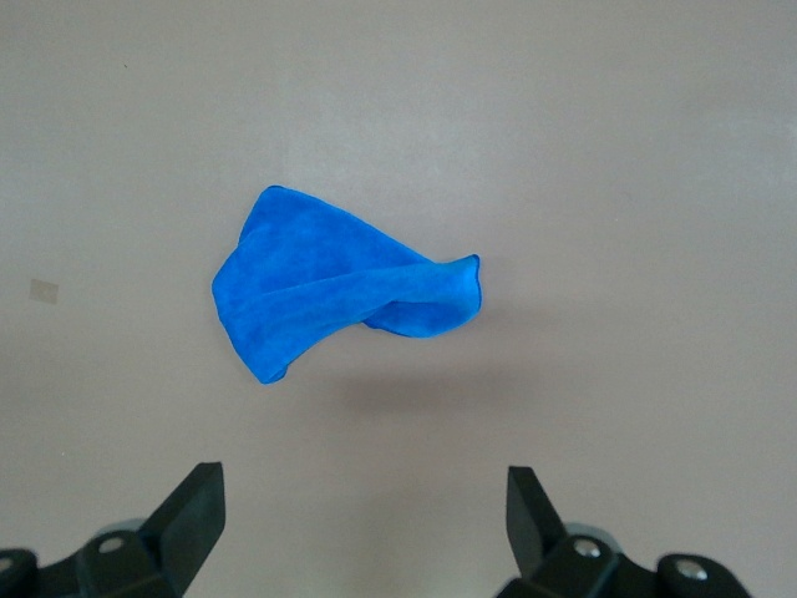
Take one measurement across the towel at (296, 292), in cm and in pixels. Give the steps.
Real size ≈ 22.9 cm
Endpoints: (223, 266), (419, 337)
Size in the image = √((419 - 223)² + (337 - 266)²) = 208 px
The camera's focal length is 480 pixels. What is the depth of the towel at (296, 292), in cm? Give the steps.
Depth = focal length · real size / size in the image = 480 · 22.9 / 208 = 52.8 cm
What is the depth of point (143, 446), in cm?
56.3
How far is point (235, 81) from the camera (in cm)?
50.3
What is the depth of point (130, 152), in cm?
51.3
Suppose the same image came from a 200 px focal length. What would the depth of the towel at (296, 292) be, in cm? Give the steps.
Depth = focal length · real size / size in the image = 200 · 22.9 / 208 = 22.0 cm
